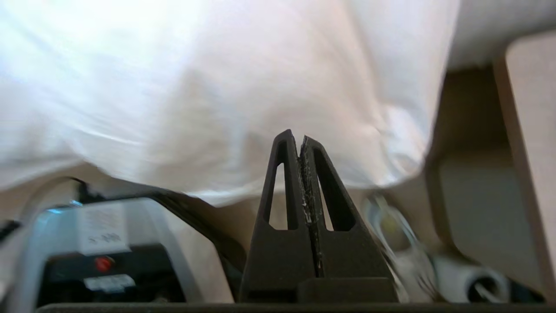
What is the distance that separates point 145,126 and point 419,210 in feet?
2.315

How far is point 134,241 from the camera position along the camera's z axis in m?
0.562

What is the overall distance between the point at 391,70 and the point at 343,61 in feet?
0.135

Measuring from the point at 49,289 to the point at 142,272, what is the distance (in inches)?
8.10

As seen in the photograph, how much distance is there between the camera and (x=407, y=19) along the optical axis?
20.0 centimetres

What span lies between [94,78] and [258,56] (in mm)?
134

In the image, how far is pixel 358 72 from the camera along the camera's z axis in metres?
0.219

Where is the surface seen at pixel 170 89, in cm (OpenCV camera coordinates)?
(-8.4, -5.2, 21.4)

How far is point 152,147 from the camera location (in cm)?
25.3

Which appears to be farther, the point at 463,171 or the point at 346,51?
the point at 463,171

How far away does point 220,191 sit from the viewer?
0.328 m

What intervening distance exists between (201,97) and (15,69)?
167mm

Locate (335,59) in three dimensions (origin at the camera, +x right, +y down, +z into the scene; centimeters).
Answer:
(4.1, -7.2, 20.7)

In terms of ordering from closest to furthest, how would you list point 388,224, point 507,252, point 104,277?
point 507,252 < point 104,277 < point 388,224

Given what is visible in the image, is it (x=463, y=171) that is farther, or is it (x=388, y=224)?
(x=388, y=224)

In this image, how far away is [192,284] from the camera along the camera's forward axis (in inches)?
22.04

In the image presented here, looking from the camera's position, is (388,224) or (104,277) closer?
(104,277)

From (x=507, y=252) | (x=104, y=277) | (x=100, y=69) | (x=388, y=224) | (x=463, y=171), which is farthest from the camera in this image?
(x=388, y=224)

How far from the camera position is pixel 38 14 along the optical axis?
0.210 meters

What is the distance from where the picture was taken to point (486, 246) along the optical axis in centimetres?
57.3

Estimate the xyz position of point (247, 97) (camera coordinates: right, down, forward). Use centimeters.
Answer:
(-2.5, -4.6, 21.5)

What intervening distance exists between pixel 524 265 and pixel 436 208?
0.257 meters

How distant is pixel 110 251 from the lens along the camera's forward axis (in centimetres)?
56.5
